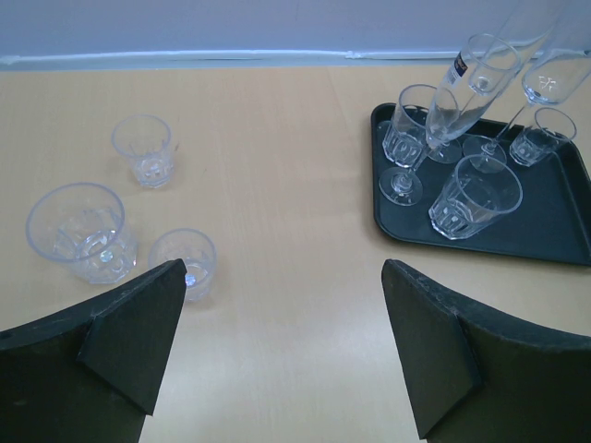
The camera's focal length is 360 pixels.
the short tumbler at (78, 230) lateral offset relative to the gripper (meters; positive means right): -0.24
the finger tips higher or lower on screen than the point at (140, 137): lower
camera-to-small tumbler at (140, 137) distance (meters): 0.44
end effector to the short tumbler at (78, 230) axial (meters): 0.17
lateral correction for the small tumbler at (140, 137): left
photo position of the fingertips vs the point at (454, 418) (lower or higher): higher
